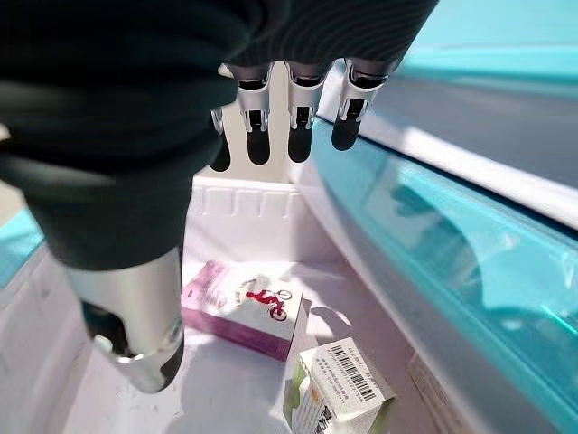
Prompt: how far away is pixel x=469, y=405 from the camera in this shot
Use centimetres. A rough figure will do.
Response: The depth is 10 cm.

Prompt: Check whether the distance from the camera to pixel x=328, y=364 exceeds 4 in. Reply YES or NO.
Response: YES.

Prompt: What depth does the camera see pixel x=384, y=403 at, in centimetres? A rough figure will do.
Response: The depth is 14 cm.

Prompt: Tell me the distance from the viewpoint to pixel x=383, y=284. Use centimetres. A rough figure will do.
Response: Approximately 15 cm.

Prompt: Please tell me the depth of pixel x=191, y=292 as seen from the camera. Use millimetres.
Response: Roughly 248 mm.

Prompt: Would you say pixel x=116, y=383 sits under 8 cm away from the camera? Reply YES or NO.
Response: NO.

